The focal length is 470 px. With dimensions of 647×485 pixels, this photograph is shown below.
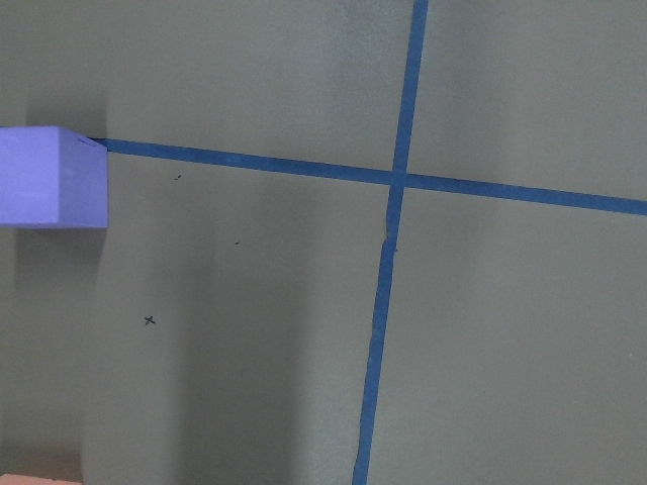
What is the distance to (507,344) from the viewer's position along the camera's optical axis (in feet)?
1.09

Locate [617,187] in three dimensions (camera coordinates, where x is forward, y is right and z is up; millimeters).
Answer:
(330, 207, 38)

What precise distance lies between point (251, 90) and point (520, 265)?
9.08 inches

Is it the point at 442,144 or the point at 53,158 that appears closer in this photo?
the point at 53,158

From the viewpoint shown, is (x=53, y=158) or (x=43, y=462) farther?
(x=43, y=462)

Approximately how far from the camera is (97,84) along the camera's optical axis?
0.35m

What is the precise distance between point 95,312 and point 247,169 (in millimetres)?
153

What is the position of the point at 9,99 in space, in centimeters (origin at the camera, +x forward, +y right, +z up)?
(34.8, -23.6, 10.6)

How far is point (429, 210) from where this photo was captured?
335 mm

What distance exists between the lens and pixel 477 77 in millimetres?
335

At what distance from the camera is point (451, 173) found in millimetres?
335

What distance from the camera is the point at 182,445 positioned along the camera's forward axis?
1.109 feet

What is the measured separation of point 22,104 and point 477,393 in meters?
0.40

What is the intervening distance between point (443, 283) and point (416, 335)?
0.139 feet

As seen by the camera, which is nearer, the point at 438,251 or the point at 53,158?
the point at 53,158

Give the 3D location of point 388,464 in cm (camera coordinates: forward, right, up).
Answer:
(33.2, 4.5, -15.9)

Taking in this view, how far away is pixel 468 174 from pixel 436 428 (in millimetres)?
183

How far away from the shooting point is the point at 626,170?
33.0 centimetres

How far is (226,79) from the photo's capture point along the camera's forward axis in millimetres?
342

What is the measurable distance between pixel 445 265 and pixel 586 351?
0.12 m

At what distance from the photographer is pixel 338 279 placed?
336mm
